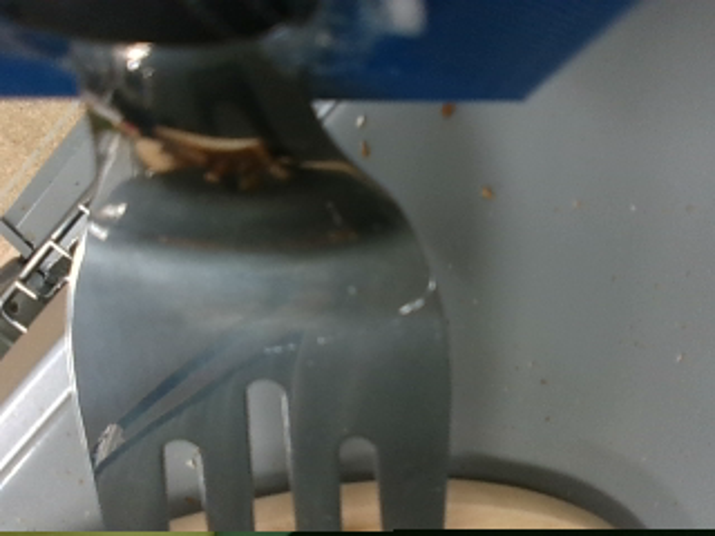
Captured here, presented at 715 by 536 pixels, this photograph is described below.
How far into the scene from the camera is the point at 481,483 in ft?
0.476

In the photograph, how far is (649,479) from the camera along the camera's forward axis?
15.9 cm

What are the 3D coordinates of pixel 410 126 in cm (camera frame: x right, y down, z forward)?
(0.8, -2.6, 13.0)

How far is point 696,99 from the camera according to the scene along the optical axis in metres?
0.132

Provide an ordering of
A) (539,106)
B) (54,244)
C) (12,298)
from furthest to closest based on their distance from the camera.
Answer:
(54,244)
(12,298)
(539,106)

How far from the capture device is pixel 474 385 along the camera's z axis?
14.8 centimetres

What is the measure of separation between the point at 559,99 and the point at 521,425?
70 mm

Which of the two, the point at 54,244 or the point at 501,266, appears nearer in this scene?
the point at 501,266

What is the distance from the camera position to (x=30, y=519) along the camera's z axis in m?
0.151

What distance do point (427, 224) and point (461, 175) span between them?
12 millimetres

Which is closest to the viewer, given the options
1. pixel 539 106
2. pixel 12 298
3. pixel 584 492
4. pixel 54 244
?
pixel 539 106

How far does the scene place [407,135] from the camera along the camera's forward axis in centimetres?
13.0

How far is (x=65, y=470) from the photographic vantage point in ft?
0.485

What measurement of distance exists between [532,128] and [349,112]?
3.5 centimetres

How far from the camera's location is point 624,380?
0.493 feet

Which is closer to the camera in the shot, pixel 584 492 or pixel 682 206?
pixel 682 206

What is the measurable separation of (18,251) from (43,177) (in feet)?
0.117

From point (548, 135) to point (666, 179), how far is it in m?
0.026

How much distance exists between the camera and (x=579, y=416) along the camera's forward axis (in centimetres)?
15.2

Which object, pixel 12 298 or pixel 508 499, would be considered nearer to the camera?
pixel 508 499

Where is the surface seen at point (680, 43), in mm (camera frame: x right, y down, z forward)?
(58, -41, 128)

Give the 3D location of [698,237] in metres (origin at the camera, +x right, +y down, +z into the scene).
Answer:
(0.067, -0.006, 0.141)
